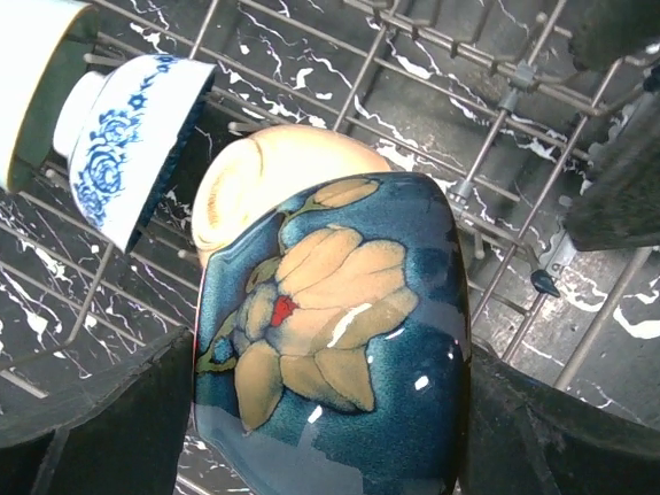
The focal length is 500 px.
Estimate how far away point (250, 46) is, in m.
0.354
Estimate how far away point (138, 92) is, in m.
0.233
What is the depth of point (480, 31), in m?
0.324
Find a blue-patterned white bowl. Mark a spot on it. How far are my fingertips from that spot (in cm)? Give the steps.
Where the fingertips would meet: at (317, 339), depth ≈ 14.9 cm
Blue-patterned white bowl: at (132, 109), depth ≈ 23.1 cm
Forward = object depth - fingertip depth = 23.1 - 14.9 = 8.2 cm
Right of the fingertips ≈ -8.8 cm
Down from the fingertips ≈ -9.7 cm
Total distance = sqrt(forward^2 + right^2 + down^2) = sqrt(8.2^2 + (-8.8)^2 + (-9.7)^2) = 15.5 cm
